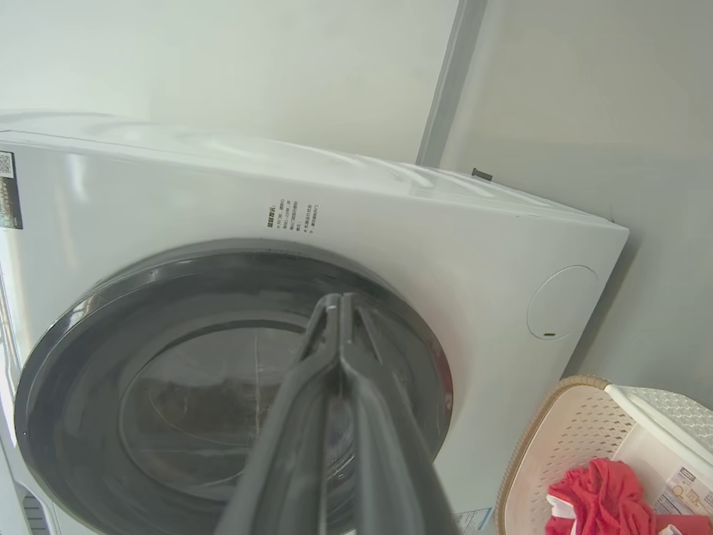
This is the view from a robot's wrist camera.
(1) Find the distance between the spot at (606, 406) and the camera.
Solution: It's about 41.3 cm away.
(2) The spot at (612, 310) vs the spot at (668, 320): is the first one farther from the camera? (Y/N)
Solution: Y.
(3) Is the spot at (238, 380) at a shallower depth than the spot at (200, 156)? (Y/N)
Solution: N.
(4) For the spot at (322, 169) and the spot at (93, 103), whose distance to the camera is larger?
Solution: I'd go with the spot at (93, 103).
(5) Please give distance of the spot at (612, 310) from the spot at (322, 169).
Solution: Close to 44.7 cm.
